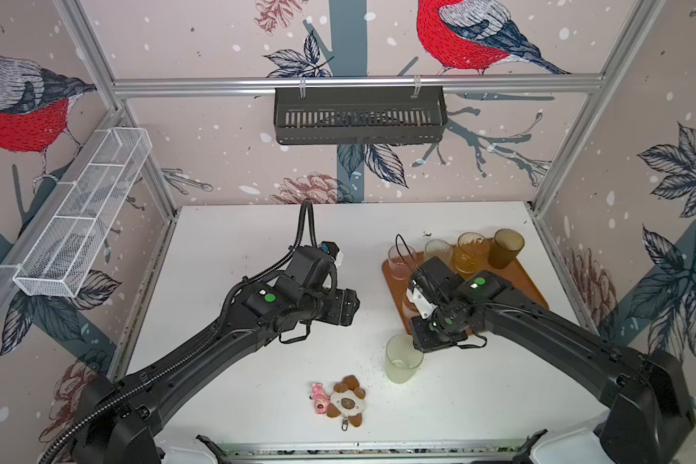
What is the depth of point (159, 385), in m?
0.44
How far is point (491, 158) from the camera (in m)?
1.14
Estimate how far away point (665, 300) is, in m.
0.78
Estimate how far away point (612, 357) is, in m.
0.45
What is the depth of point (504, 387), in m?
0.87
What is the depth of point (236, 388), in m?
0.86
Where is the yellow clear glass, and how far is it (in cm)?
(469, 244), 105.9 cm
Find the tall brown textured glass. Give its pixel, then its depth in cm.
(508, 243), 106.0 cm
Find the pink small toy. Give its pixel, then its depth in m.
(321, 400), 0.813 m
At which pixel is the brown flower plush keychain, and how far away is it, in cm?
(347, 402), 81.7 cm
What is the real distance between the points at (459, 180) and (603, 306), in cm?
51.3
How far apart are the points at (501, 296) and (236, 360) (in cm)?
38.5
